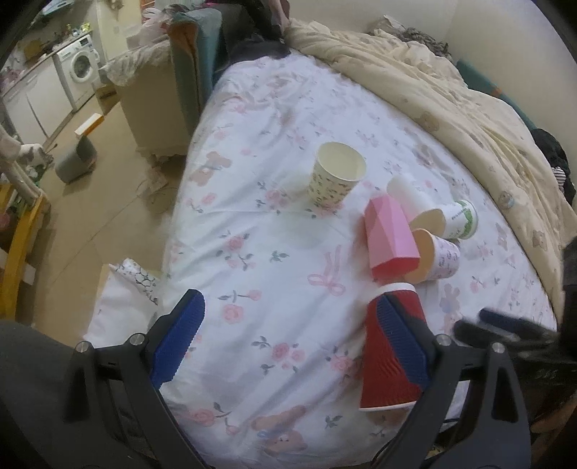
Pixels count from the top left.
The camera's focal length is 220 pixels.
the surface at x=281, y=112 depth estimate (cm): 40.4
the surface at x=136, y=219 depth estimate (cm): 78.6
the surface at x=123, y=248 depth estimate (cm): 72.2
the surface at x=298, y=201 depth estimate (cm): 30.8
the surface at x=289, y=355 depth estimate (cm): 19.9
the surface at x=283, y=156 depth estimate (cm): 33.9
